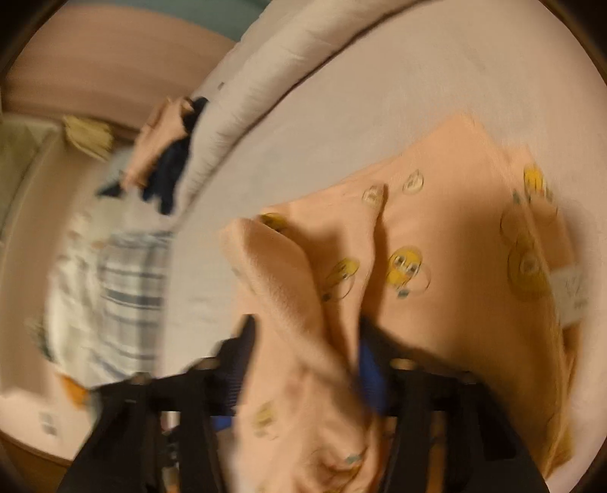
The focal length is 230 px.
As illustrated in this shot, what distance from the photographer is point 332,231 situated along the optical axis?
0.134m

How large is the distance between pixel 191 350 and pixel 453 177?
16.38 inches

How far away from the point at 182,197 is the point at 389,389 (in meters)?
0.626

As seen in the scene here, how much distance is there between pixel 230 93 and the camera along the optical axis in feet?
0.979

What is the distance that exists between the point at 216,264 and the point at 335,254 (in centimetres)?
24.1

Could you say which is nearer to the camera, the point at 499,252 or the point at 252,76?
the point at 499,252

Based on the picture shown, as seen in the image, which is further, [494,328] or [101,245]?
[101,245]

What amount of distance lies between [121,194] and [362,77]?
1.201 meters

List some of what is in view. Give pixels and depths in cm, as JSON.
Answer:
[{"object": "garment", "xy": [455, 235], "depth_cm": 8.8}]

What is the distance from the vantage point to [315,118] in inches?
8.18

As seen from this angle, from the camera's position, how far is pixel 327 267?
0.127 meters

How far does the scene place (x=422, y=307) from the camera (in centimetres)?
9.3

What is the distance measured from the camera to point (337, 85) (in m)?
0.192

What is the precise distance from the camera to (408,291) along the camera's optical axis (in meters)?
0.097

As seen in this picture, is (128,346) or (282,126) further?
(128,346)

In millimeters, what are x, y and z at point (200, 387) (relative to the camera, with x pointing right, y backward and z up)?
(-34, -64, -42)

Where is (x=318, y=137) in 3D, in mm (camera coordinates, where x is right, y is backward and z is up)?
(15, -197, 115)

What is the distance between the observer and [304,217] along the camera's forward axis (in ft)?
0.521
